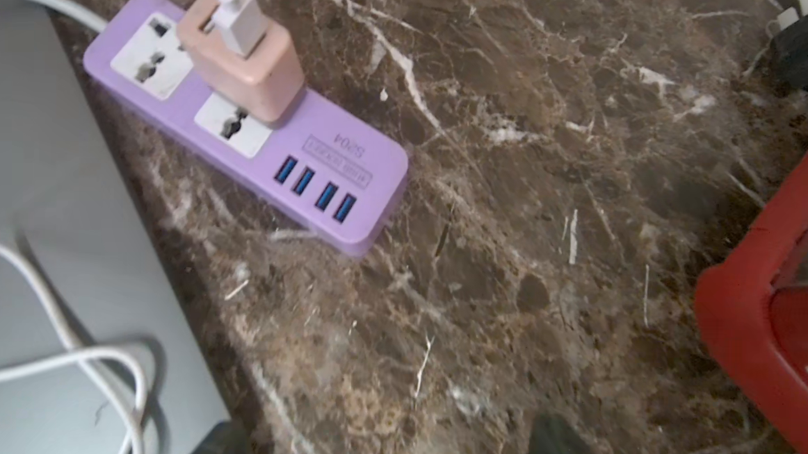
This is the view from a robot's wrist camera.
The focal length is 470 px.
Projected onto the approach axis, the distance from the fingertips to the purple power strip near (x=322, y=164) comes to 13 centimeters.
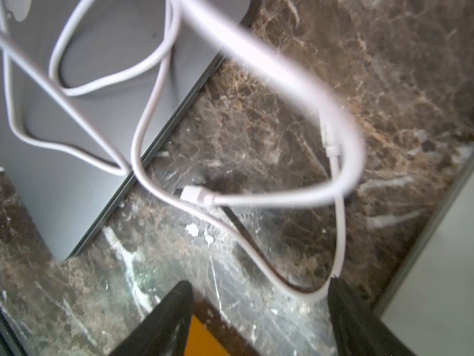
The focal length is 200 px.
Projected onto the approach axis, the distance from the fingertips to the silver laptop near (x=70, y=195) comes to 6 centimeters.
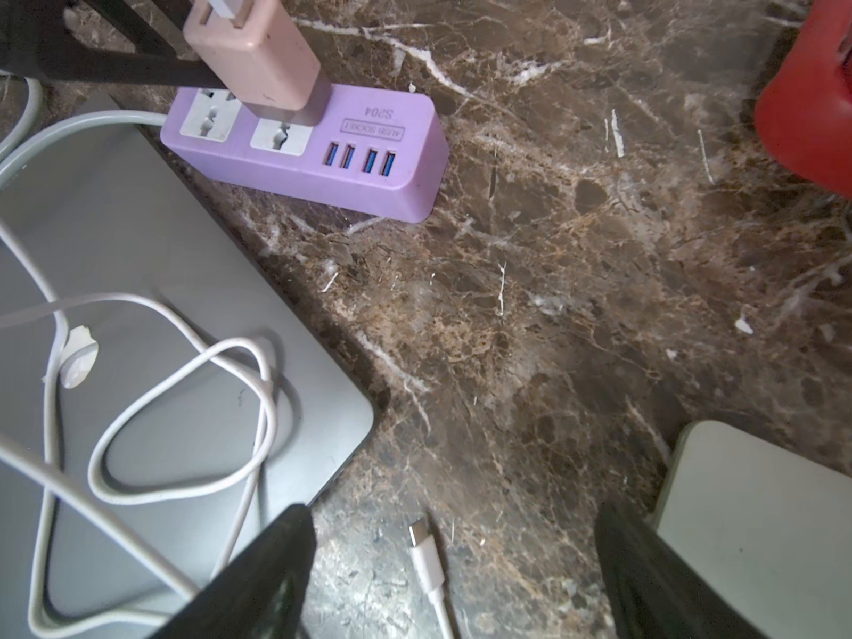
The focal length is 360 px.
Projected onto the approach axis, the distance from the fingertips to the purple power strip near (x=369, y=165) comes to 12 centimeters.
